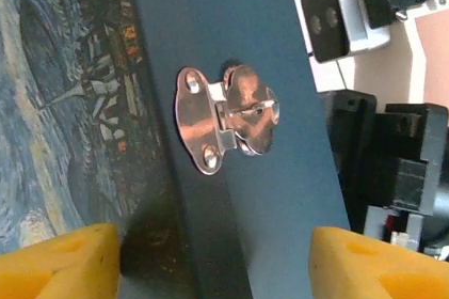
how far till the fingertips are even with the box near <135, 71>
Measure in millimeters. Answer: 10 mm
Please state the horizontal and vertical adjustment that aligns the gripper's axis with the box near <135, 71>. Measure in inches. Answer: Left by 0.6 in, up by 1.5 in
